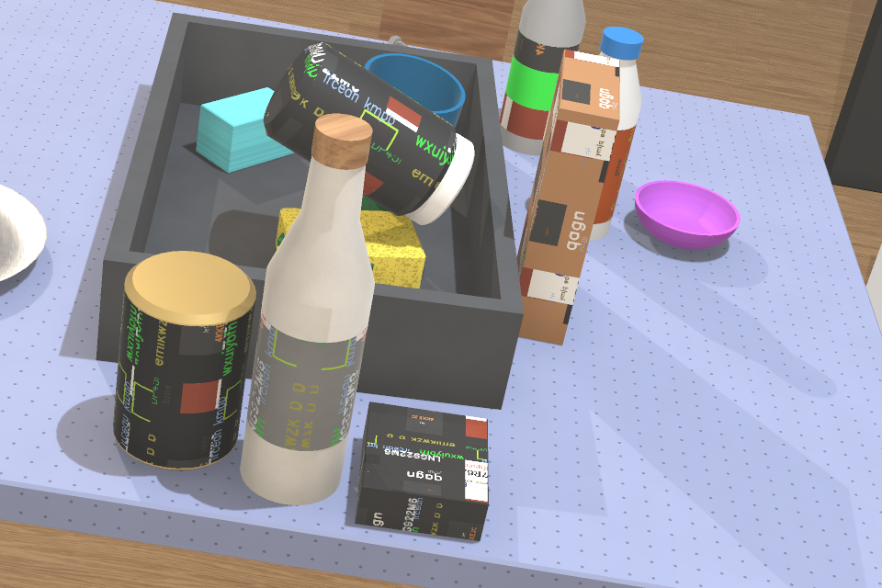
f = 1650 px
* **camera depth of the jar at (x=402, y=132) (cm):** 110.2
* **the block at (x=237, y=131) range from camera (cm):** 124.7
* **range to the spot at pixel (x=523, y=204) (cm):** 130.8
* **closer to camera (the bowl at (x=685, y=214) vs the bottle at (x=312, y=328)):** bottle
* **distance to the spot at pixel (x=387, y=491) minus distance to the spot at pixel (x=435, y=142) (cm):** -17.6
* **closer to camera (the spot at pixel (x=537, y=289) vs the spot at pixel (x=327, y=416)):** spot at pixel (x=327, y=416)
